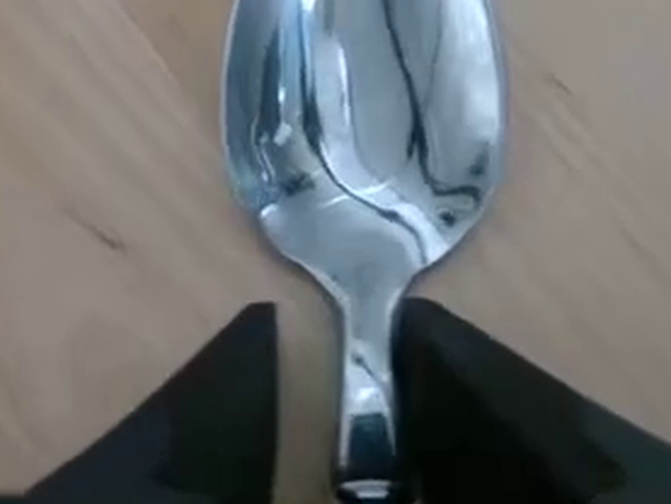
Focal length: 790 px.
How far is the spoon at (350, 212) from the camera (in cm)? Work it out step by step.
True span ≈ 3.0 cm
Edges: (250, 212), (483, 212)
Span in the image = 483 - 250 = 233 px
Depth = focal length × true span / span in the image = 790 × 3.0 / 233 = 10.2 cm
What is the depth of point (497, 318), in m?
0.101
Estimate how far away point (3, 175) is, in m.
0.117
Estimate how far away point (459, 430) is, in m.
0.081
